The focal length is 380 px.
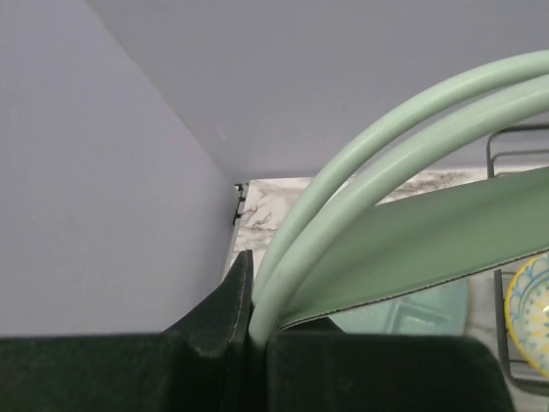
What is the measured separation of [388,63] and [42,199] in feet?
1.125

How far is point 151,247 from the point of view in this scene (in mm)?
454

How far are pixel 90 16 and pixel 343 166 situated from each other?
1.321 feet

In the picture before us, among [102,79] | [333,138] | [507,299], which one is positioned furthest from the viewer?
[333,138]

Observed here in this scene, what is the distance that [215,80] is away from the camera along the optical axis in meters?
0.445

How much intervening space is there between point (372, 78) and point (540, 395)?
35.3 centimetres

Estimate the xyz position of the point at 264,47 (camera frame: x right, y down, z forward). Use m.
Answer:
(-0.010, -0.160, 0.391)

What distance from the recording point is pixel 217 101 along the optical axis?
0.474m

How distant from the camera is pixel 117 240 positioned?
40.7 cm

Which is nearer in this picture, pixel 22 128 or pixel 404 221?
pixel 404 221

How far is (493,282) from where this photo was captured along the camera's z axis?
40.4cm

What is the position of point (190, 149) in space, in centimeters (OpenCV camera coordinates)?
(-11.5, -7.7, 53.1)

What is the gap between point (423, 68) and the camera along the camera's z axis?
0.377 metres

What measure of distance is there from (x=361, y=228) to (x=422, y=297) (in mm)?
372

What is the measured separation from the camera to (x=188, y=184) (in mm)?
526

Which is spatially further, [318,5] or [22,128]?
[318,5]

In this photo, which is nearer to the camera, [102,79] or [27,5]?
[27,5]

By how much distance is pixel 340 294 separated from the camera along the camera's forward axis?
76 mm

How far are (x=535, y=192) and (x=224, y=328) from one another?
6.9cm

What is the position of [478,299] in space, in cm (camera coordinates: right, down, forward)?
(22.3, 10.3, 40.6)

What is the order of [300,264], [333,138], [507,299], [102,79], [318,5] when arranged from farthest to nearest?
[333,138]
[102,79]
[318,5]
[507,299]
[300,264]

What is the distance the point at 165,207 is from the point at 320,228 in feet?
1.429

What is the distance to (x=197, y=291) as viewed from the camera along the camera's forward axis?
533 mm
